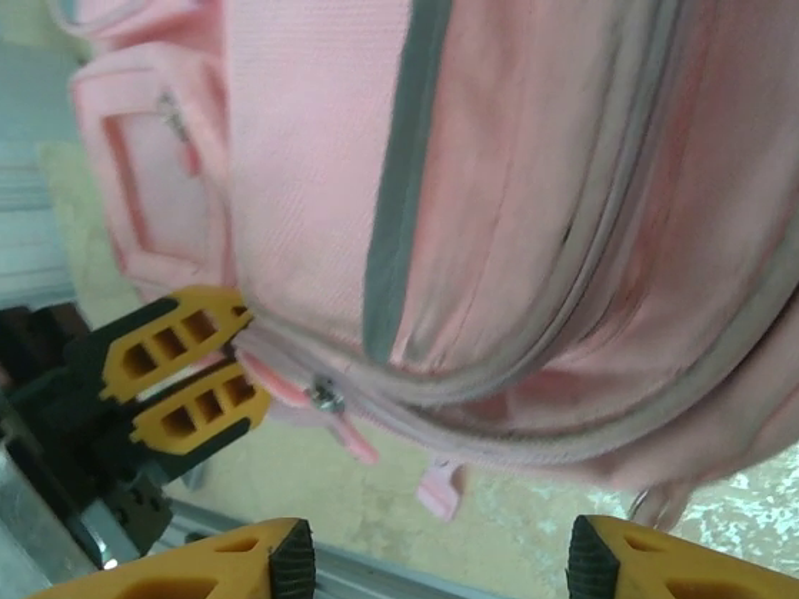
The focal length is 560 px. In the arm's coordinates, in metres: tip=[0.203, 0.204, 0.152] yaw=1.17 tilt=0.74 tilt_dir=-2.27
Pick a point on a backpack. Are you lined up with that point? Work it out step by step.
Backpack: pixel (639, 299)
Spot straight below the gripper: (712, 364)
Error right in the image: about 0.008 m (as if seen from straight overhead; perspective puts the point's pixel left of the landing spot)
Error up in the image: about 0.037 m
Image right, in the arm's axes = (cos(yaw), sin(yaw)) = (cos(1.17), sin(1.17)) = (0.390, 0.921)
Image up, in the arm's axes = (-sin(yaw), cos(yaw)) = (-0.921, 0.390)
Move = error right * image right + error up * image up = 0.008 * (0.390, 0.921) + 0.037 * (-0.921, 0.390) = (-0.031, 0.022) m
Target = tip + move = (0.203, 0.204) + (-0.031, 0.022) = (0.172, 0.226) m
Length of the move = sqrt((-0.031)^2 + 0.022^2) = 0.038 m
Lined up (within 0.02 m)? 0.038 >= 0.02, so no
